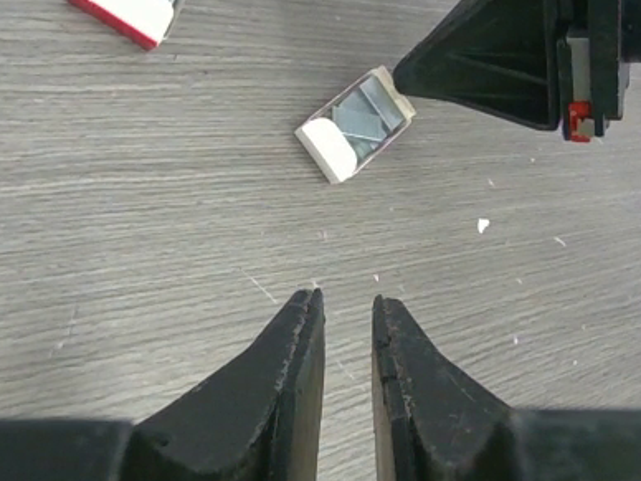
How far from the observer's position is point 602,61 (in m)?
0.24

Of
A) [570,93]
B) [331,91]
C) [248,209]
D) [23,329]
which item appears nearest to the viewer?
[23,329]

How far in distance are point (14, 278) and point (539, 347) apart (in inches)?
10.45

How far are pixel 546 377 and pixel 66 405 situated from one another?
0.816 feet

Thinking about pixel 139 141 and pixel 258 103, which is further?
pixel 258 103

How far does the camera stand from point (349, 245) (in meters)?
0.32

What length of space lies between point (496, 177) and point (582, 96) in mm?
138

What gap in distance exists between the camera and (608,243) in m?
0.44

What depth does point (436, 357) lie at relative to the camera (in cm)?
10.3

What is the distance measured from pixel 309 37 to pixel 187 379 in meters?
0.17

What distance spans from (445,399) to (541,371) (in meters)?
0.31

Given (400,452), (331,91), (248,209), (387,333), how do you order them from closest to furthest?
(400,452), (387,333), (248,209), (331,91)

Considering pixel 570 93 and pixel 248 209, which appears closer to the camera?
pixel 570 93

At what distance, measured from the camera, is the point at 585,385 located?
1.301ft

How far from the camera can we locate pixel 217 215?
289 millimetres

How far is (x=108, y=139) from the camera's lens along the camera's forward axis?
270 millimetres

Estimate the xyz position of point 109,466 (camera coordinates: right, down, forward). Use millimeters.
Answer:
(-10, 11, 35)

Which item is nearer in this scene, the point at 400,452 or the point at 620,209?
the point at 400,452

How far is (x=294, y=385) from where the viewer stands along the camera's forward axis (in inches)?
3.70

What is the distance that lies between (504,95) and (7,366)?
0.21 m

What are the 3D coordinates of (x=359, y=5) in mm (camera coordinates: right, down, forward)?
(20, -121, 364)

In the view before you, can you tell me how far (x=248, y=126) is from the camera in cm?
30.8

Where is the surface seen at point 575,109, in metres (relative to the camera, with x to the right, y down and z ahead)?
(0.097, -0.049, 0.263)
